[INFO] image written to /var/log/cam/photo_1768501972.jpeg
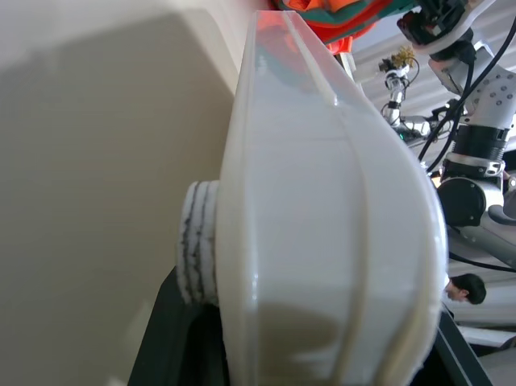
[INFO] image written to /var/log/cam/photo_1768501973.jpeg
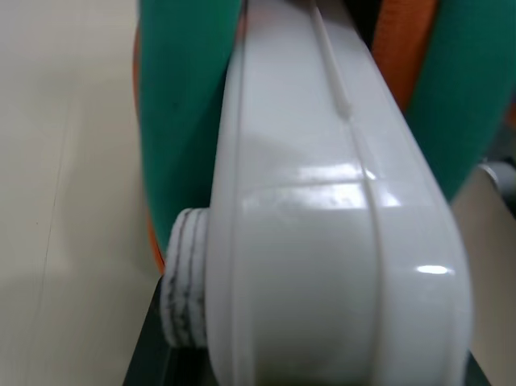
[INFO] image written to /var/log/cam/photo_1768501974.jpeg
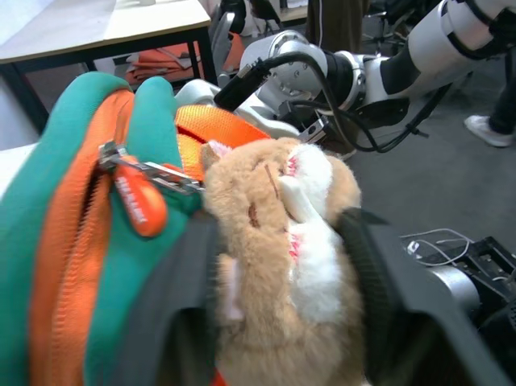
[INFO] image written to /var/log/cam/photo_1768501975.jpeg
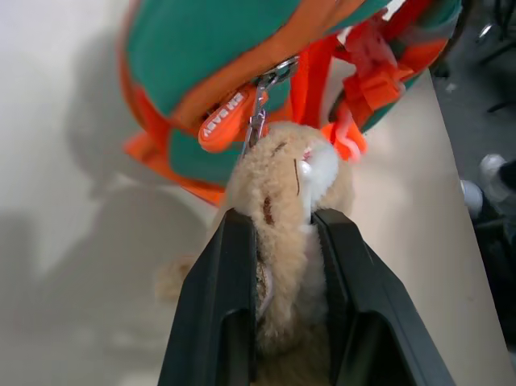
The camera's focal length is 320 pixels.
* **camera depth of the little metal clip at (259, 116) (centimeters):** 11
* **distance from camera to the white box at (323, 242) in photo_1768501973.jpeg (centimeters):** 6
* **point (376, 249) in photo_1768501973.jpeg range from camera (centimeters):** 6
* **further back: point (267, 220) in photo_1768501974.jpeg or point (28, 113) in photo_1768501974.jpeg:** point (28, 113) in photo_1768501974.jpeg
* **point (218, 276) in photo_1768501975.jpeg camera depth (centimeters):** 6
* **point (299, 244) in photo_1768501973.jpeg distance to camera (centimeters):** 6
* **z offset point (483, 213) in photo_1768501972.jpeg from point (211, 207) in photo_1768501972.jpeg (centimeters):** 30
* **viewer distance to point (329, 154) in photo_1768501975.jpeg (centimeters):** 10
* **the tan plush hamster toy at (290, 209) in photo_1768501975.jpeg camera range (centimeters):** 8
